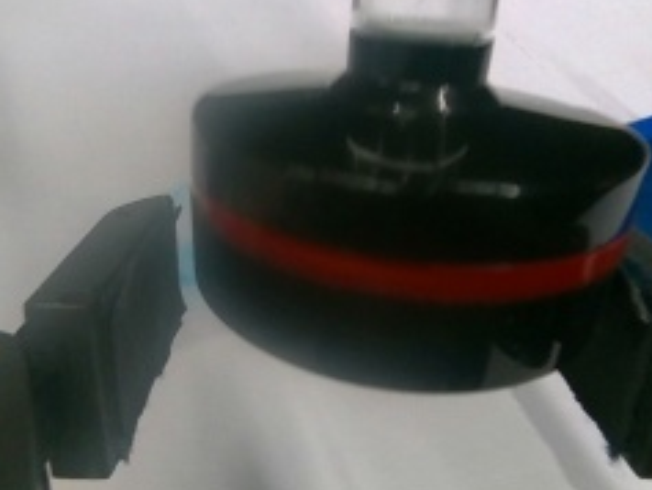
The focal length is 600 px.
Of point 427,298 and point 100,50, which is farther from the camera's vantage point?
point 100,50

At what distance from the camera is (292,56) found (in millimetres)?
242

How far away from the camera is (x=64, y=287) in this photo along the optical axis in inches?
2.79

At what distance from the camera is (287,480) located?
139 mm

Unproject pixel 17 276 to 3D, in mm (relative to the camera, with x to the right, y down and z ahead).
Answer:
(-86, 9, 164)

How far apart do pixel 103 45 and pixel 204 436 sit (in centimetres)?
16.6

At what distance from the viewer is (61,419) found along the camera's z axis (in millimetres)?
71

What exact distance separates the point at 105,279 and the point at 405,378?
3.9 cm

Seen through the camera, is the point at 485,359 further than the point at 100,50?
No

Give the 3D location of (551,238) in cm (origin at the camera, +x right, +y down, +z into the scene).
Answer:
(2.6, -0.1, 7.0)

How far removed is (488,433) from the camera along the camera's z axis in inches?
5.97

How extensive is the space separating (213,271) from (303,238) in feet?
0.056

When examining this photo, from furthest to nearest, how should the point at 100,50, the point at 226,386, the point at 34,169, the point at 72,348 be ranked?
the point at 100,50
the point at 34,169
the point at 226,386
the point at 72,348

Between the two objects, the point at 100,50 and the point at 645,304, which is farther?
the point at 100,50

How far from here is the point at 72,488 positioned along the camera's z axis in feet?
0.434

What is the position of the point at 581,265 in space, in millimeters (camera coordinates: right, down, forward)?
(31, 2, 74)

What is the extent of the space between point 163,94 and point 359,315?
0.172 meters

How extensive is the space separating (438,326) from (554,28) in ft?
0.828

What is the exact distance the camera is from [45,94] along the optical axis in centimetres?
21.2

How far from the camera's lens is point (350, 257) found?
7.0 centimetres

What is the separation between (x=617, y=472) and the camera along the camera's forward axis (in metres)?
0.150

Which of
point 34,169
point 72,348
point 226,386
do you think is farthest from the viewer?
point 34,169

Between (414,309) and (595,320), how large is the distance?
3.0 cm
